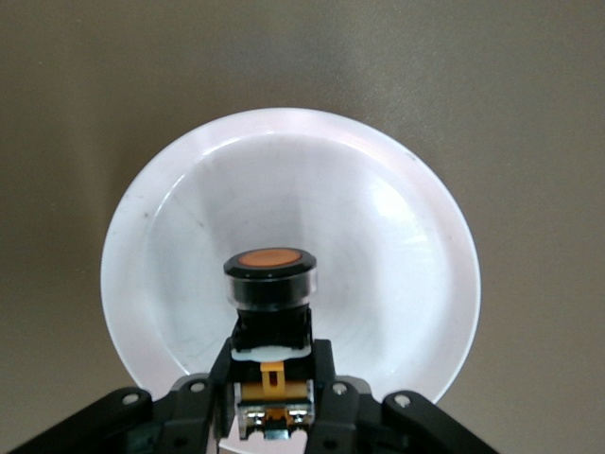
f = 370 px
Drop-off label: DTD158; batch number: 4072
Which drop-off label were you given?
DTD158

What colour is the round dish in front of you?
The dish is white.

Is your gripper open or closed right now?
My gripper looks open, with its black fingers spread apart to either side.

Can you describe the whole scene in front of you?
I'm looking at a round white plate or shallow dish on a plain brownish-grey surface. At the bottom of the view are the black parts of my gripper, with a round black piece topped by an orange disc in the middle.

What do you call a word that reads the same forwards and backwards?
A palindrome

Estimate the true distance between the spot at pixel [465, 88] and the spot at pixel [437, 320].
about 4.5 in

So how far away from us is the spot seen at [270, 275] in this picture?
about 5.1 in

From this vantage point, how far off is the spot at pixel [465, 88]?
about 6.6 in

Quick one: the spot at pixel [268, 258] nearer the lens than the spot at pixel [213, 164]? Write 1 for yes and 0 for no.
1

